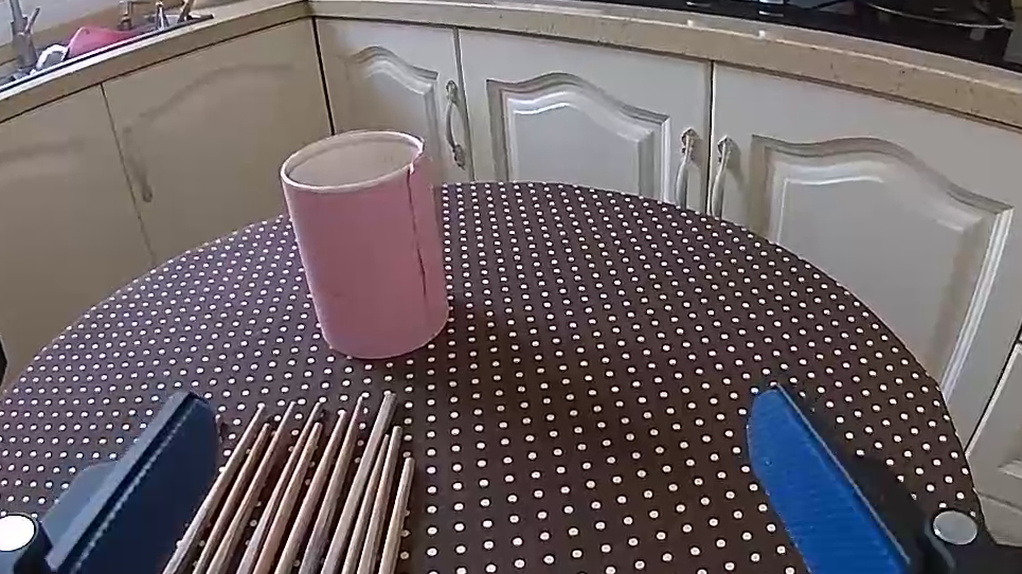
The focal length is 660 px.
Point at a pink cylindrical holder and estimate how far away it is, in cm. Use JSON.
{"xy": [359, 193], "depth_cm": 32.8}
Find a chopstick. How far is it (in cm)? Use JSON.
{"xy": [406, 480], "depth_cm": 28.7}
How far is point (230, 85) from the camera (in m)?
1.130
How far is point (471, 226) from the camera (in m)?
0.508
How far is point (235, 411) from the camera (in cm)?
33.8
